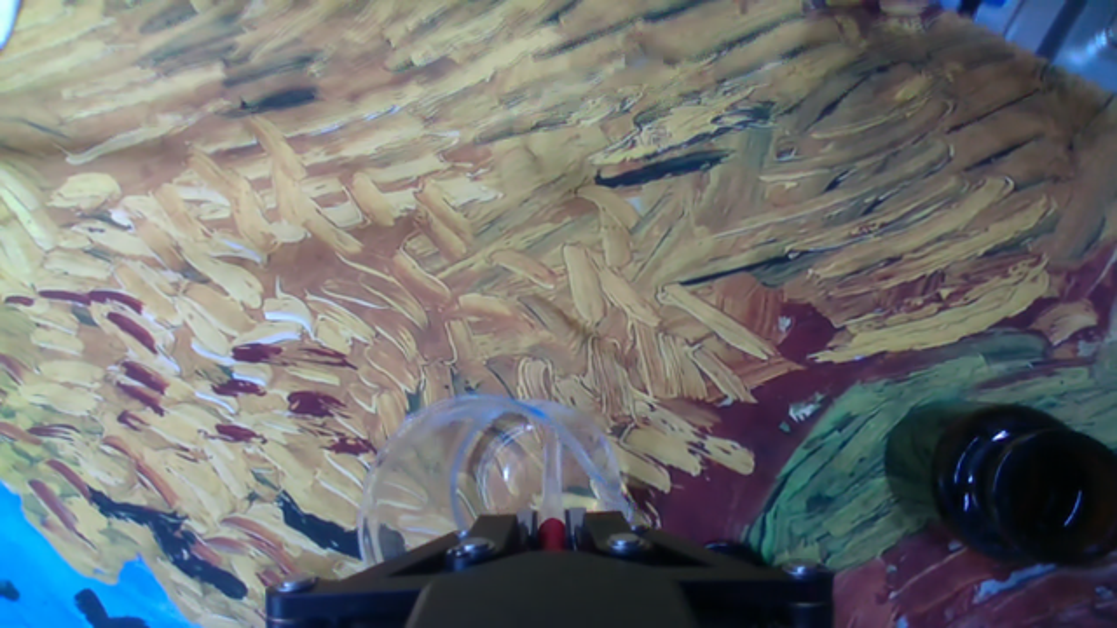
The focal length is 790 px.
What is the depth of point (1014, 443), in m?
0.253
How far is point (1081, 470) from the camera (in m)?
0.253
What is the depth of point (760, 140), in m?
0.370
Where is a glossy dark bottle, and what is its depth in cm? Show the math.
Location: (995, 470)
Edges: (1000, 405), (1000, 559)
Size in the image = 559 - 405 = 154 px
True size ≈ 5.3 cm
Distance = focal length * true size / size in the image = 790 * 5.3 / 154 = 27.2 cm
